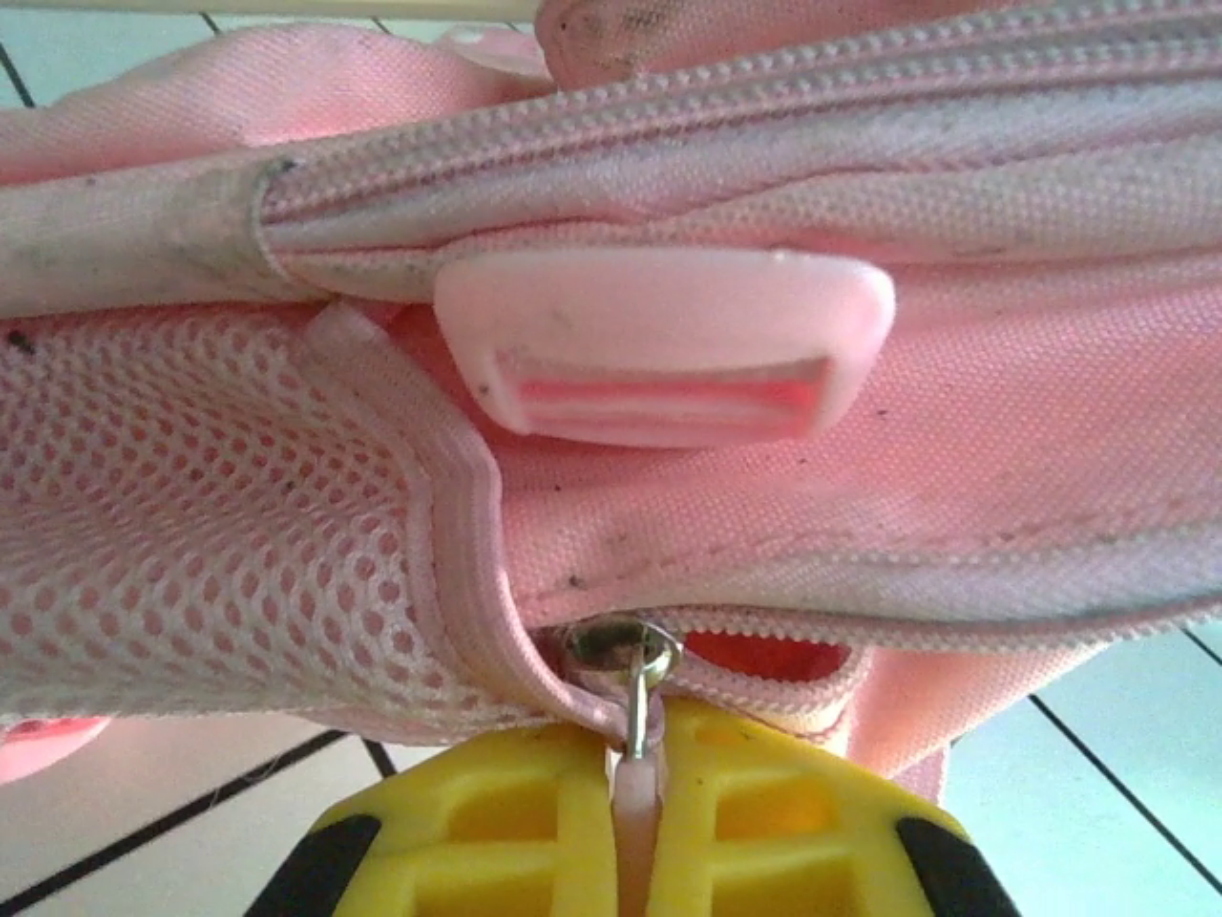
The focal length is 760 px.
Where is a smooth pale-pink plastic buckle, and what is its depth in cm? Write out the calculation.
Pixel: (659, 344)
Endpoints: (449, 347), (881, 347)
Size in pixels = 881 - 449 = 432 px
Physical size ~ 3.5 cm
Distance from the camera = focal length * physical size / size in pixels = 760 * 3.5 / 432 = 6.2 cm
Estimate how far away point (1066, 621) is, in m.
0.065
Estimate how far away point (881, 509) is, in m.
0.069
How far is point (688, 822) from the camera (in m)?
0.063
